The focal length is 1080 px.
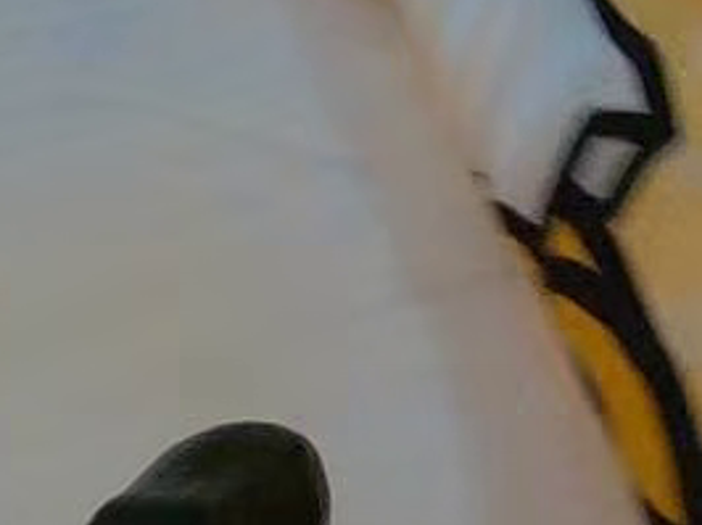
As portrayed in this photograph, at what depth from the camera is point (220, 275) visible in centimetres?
26.7

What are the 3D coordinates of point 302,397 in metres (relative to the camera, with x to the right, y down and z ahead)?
(-0.010, 0.030, 0.239)

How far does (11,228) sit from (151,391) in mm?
74

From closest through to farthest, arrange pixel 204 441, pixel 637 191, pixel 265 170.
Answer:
pixel 204 441 < pixel 637 191 < pixel 265 170

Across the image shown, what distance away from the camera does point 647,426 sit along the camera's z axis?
15.5cm

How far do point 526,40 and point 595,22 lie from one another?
1.5 cm

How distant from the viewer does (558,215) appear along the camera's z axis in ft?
0.63

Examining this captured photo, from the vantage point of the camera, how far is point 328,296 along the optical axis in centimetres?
25.3

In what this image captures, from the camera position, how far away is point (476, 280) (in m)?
0.24

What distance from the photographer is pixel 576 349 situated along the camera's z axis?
7.01 inches

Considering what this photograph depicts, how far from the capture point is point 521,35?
0.23m

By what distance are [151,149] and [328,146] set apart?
0.165 ft

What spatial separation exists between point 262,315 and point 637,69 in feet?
0.34

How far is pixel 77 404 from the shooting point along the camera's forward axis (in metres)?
0.26

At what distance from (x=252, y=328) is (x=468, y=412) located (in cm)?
5.9

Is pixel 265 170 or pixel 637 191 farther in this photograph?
pixel 265 170

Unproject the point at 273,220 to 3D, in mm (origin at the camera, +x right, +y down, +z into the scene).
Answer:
(-18, -10, 273)

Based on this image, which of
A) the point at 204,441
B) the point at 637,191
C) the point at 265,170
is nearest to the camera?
the point at 204,441

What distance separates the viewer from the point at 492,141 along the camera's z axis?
0.707ft

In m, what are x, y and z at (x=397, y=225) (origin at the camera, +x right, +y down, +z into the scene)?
(0.011, -0.008, 0.259)

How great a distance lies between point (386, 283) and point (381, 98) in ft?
0.20

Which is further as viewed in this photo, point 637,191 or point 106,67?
point 106,67
